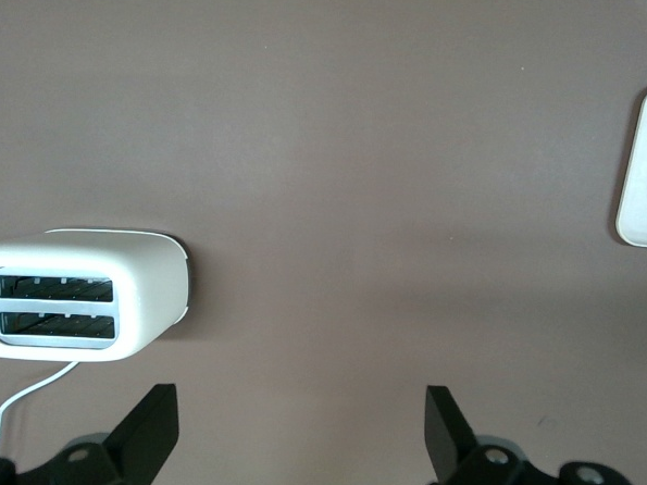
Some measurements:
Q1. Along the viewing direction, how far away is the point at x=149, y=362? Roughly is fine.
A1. About 63 centimetres.

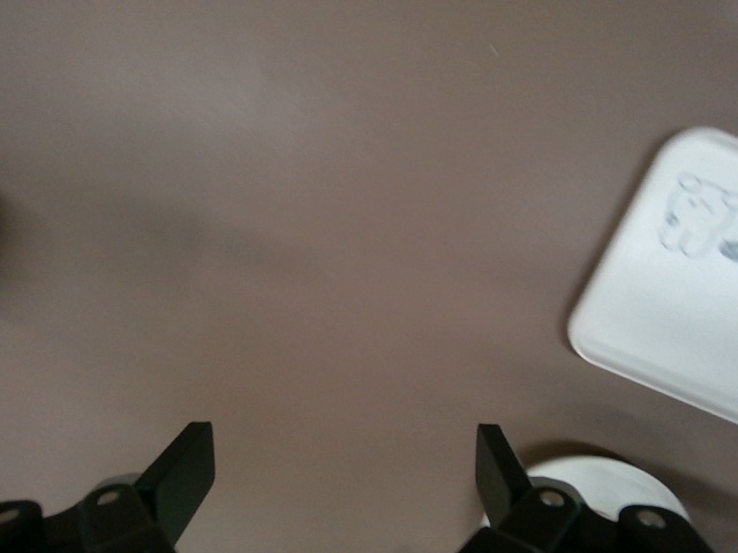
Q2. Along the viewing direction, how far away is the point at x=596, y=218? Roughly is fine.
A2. About 40 centimetres.

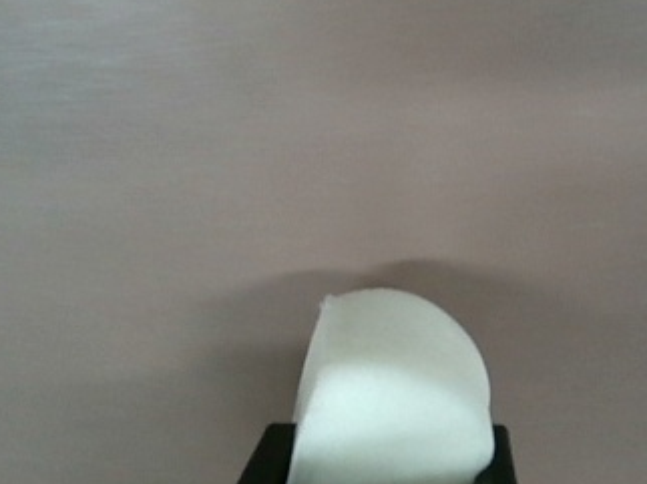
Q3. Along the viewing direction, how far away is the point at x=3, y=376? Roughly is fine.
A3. About 19 centimetres.

